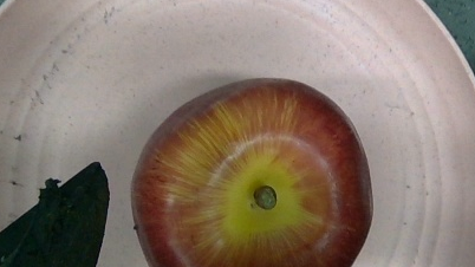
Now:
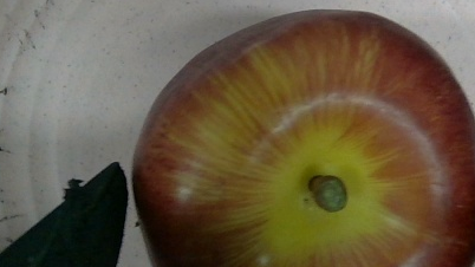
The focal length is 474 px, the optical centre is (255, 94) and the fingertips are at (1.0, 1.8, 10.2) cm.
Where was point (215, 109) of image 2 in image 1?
[192, 143]
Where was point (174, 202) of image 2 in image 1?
[165, 204]
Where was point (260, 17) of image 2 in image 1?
[218, 79]
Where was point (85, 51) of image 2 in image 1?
[82, 106]
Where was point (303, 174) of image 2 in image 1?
[249, 185]
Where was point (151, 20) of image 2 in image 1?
[134, 81]
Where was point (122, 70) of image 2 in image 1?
[111, 120]
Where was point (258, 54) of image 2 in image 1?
[219, 108]
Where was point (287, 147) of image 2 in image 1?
[238, 167]
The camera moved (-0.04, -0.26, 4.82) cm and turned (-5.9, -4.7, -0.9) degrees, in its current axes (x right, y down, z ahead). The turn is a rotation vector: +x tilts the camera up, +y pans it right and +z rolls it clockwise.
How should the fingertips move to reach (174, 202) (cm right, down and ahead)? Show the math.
Same point in image 1: (165, 204)
Lens distortion: small
Corrected for the turn = (165, 204) rotated by (5.9, 4.7, 0.9) degrees = (205, 151)
Disparity in y = 151 - 202 = -51 px
Pixels from centre = 151 - 94 = 57 px
Depth = (focal length * move down - pixels from centre * move ahead) / disparity = (474 * (-0.26) - 57 * 4.82) / (-51) = (-123.24 - 274.74) / (-51) = -397.98 / (-51) = 7.8 cm
Right of the camera = (x - centre x) * depth / focal length = (174 - 255) * 7.8 / 474 = -1.3 cm
Down from the camera = (y - centre y) * depth / focal length = (202 - 94) * 7.8 / 474 = 1.8 cm
Offset = (right, down, depth) - fingertips = (-1.3, 1.8, 7.8) - (1.0, 1.8, 10.2) = (-2.3, 0.0, -2.4) cm
Between the fingers? maybe
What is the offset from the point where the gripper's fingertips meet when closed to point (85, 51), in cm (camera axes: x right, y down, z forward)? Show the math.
Same point in image 1: (82, 106)
Lens distortion: small
Corrected for the turn = (82, 106) rotated by (5.9, 4.7, 0.9) degrees = (125, 55)
Disparity in x = 125 - 85 = 40 px
Pixels from centre = 125 - 255 = -130 px
Depth = (focal length * move right - pixels from centre * move ahead) / disparity = (474 * (-0.04) - (-130) * 4.82) / 40 = (-18.96 - (-626.6)) / 40 = 607.64 / 40 = 15.2 cm
Right of the camera = (x - centre x) * depth / focal length = (85 - 255) * 15.2 / 474 = -5.5 cm
Down from the camera = (y - centre y) * depth / focal length = (51 - 94) * 15.2 / 474 = -1.4 cm
Offset = (right, down, depth) - fingertips = (-5.5, -1.4, 15.2) - (1.0, 1.8, 10.2) = (-6.5, -3.2, 5.0) cm
Between the fingers? no
